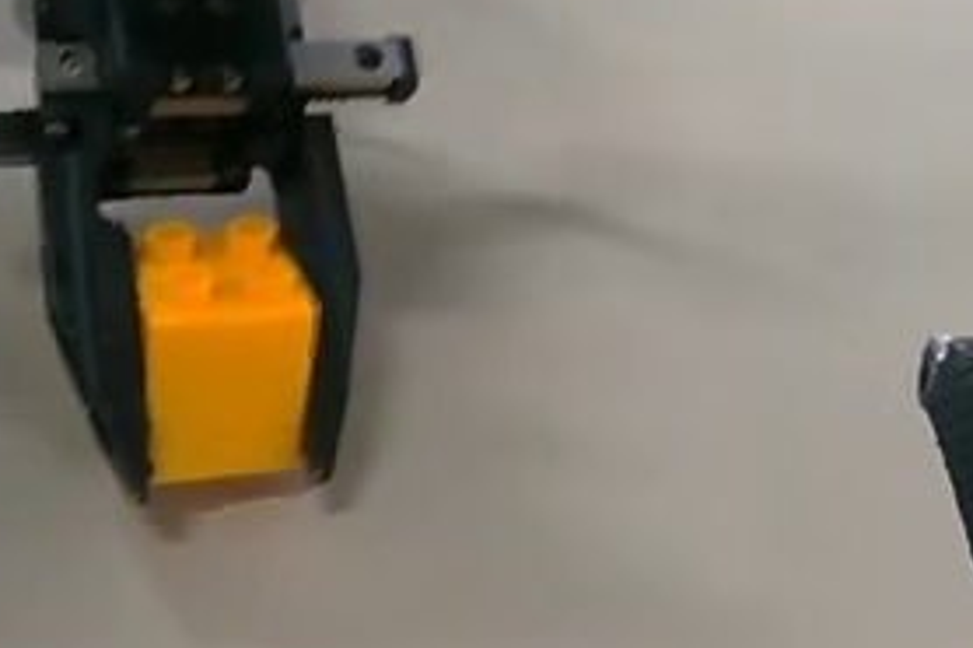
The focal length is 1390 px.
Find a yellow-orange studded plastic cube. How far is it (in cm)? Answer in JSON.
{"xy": [232, 313], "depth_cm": 24.3}
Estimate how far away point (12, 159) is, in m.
0.276
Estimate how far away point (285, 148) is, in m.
0.278
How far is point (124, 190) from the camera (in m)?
0.276
